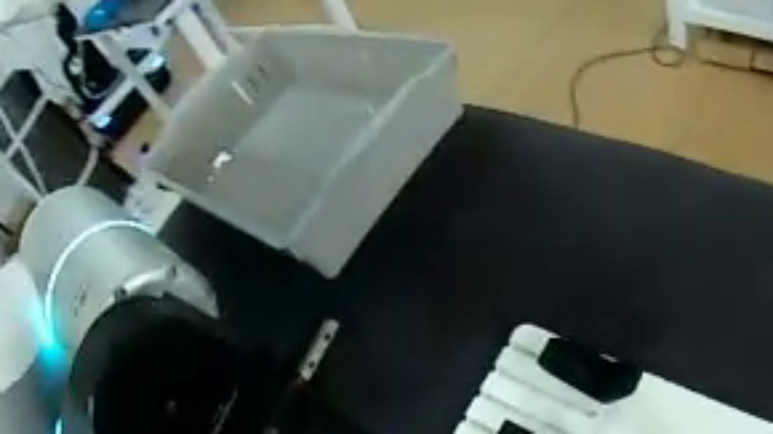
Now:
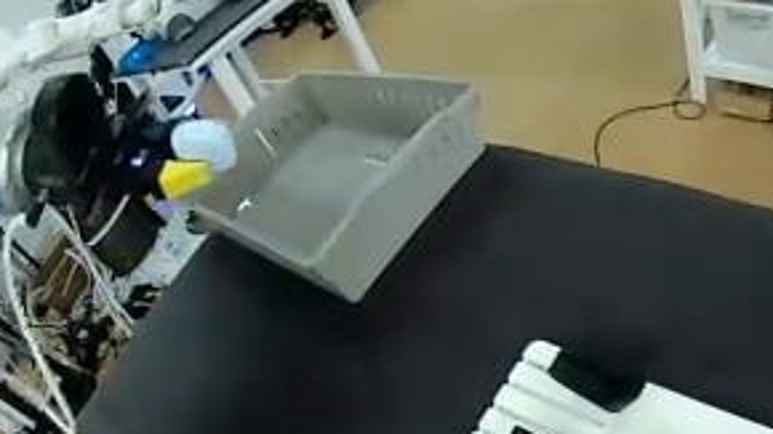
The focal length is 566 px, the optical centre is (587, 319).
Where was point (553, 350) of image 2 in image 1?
[542, 335]
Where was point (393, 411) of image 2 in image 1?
[376, 399]
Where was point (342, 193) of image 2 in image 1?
[316, 164]
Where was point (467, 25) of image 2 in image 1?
out of view
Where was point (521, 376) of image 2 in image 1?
[508, 363]
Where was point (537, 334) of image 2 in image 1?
[524, 317]
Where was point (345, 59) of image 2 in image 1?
[314, 6]
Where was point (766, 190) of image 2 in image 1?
[745, 140]
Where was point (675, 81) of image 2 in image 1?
[653, 26]
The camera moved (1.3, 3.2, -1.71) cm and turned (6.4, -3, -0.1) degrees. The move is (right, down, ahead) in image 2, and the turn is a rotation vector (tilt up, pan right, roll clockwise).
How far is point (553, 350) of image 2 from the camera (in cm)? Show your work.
In image 1: (542, 335)
Lens distortion: small
With the camera's turn undone = (542, 335) rotated by (-6.4, 3, 0.1) degrees = (571, 399)
Disparity in y = 399 - 350 = 49 px
Pixels from centre = 399 - 319 = 80 px
Depth = (focal length · move down - pixels from centre · move ahead) / disparity = (566 · 3.2 - 80 · (-1.71)) / 49 = (1811.2 - (-136.8)) / 49 = 1948 / 49 = 39.8 cm
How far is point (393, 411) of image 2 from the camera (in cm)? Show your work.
In image 1: (376, 399)
Lens distortion: too large to triangulate
Depth ≈ 40.7 cm
